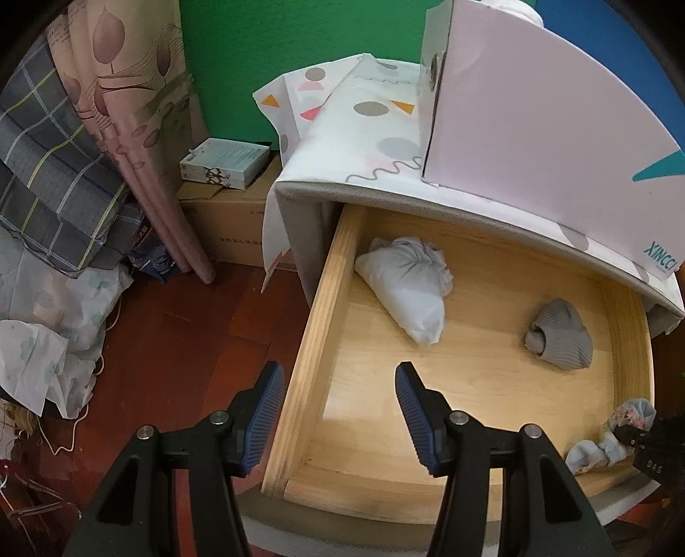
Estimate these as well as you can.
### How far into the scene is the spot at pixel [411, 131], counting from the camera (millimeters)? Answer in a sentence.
Along the camera's viewing axis, the spot at pixel [411, 131] is 176 mm out.

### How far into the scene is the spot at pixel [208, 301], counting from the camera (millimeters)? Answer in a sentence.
Along the camera's viewing axis, the spot at pixel [208, 301] is 649 mm out.

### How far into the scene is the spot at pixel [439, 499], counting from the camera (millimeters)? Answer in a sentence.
Along the camera's viewing axis, the spot at pixel [439, 499] is 132 mm out.

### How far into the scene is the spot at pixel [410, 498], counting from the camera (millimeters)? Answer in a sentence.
Along the camera's viewing axis, the spot at pixel [410, 498] is 131 mm out.

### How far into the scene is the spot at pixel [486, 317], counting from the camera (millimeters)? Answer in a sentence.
Along the camera's viewing axis, the spot at pixel [486, 317] is 249 mm out.

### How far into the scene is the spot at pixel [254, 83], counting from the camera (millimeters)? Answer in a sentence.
Along the camera's viewing axis, the spot at pixel [254, 83] is 402 mm out.

